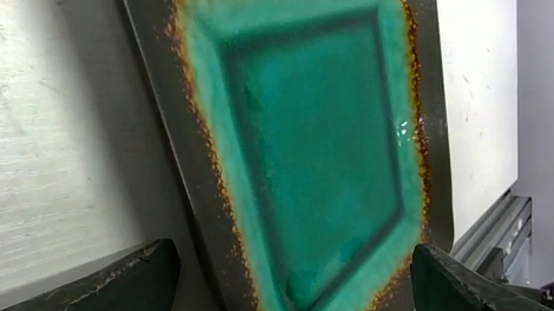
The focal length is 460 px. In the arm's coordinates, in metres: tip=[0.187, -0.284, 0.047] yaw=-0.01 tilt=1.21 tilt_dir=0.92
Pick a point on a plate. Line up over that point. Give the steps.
Plate: at (304, 150)
Spot straight below the gripper: (245, 248)
Gap right in the image ≈ 0.043 m
Gap up in the image ≈ 0.037 m
Image right, in the arm's axes = (cos(yaw), sin(yaw)) = (cos(-0.01), sin(-0.01)) = (1.000, -0.010)
Image up, in the arm's axes = (-sin(yaw), cos(yaw)) = (0.010, 1.000)
Move = gap right × image right + gap up × image up = 0.043 × (1.000, -0.010) + 0.037 × (0.010, 1.000) = (0.043, 0.037) m
Goal = tip + move = (0.187, -0.284) + (0.043, 0.037) = (0.230, -0.247) m
Distance to move = √(0.043² + 0.037²) = 0.057 m
Lined up before moving (within 0.02 m)? 0.057 ≥ 0.02, so no
